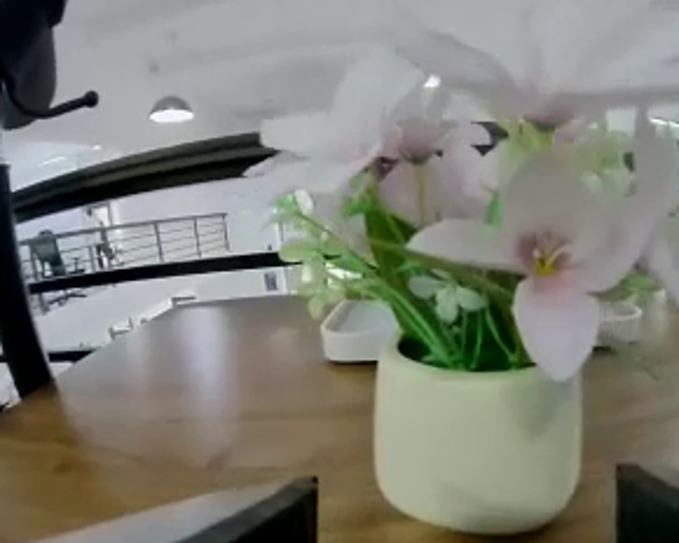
Operator: distance from camera to the spot at pixel (x=385, y=502)? (in m)
Robot: Roughly 0.158 m
Operator: i need the depth for the spot at pixel (x=668, y=321)
(in m)
Robot: Roughly 0.279 m
Operator: Work out how far the spot at pixel (x=537, y=541) is from the camera's viewpoint. (in m)
Robot: Roughly 0.109 m
Operator: How far do you reckon the spot at pixel (x=535, y=525) is from the spot at pixel (x=668, y=321)? (in m)
Robot: Roughly 0.336 m
Operator: Check whether the distance from the camera to the spot at pixel (x=216, y=265) is below 1.6 m. Reply YES or NO.
Robot: YES
Operator: Is the spot at pixel (x=535, y=525) further away from the camera than the spot at pixel (x=366, y=321)? Reply YES or NO.
Robot: NO
Operator: From the camera, how far is the spot at pixel (x=591, y=523)? (in m)
Robot: Roughly 0.106 m
